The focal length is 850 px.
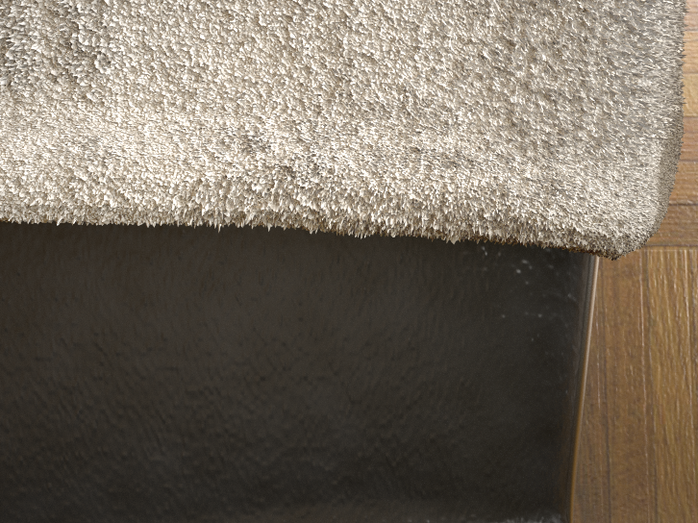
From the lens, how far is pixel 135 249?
1.13 ft

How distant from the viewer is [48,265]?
0.35 meters

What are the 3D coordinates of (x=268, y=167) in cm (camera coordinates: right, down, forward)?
(-3, -3, 30)

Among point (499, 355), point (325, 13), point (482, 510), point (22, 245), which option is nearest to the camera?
point (325, 13)

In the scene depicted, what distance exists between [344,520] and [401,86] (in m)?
0.21

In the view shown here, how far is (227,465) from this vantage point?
386mm

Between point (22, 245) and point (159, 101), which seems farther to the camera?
point (22, 245)

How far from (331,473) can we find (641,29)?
23 centimetres

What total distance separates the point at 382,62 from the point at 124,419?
0.64ft

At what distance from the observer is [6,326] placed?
36 cm

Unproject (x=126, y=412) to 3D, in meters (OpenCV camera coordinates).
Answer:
(-0.10, 0.06, 0.37)

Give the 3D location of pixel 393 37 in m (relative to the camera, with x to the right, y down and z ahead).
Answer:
(0.02, -0.08, 0.29)

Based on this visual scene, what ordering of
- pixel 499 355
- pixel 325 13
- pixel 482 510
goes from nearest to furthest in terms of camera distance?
1. pixel 325 13
2. pixel 499 355
3. pixel 482 510

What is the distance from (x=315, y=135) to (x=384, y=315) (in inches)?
3.7

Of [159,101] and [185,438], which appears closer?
[159,101]

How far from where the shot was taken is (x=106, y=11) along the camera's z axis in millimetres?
284

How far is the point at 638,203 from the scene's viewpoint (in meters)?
0.33

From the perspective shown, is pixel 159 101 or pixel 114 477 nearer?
pixel 159 101

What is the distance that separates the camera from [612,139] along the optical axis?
31cm

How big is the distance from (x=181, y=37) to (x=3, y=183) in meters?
0.08

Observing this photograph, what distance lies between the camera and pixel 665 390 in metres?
0.74

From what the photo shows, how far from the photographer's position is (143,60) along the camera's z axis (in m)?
0.29

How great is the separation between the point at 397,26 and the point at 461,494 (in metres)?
0.22
